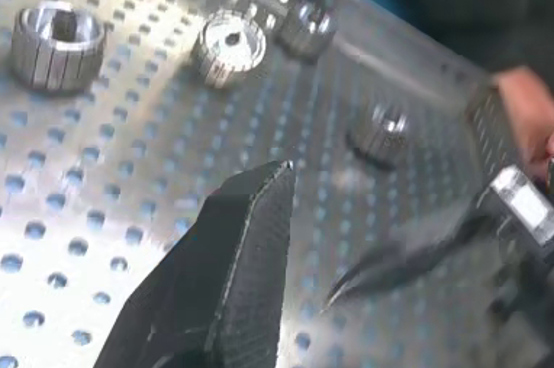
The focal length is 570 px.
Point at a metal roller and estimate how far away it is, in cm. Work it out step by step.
Location: (58, 38)
Edges: (58, 2), (58, 92)
Span in pixels = 92 - 2 = 90 px
Physical span ≈ 3.8 cm
Distance = focal length · physical span / span in pixels = 570 · 3.8 / 90 = 24.1 cm
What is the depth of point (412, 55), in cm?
44.3
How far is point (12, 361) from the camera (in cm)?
15.7
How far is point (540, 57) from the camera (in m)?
0.57
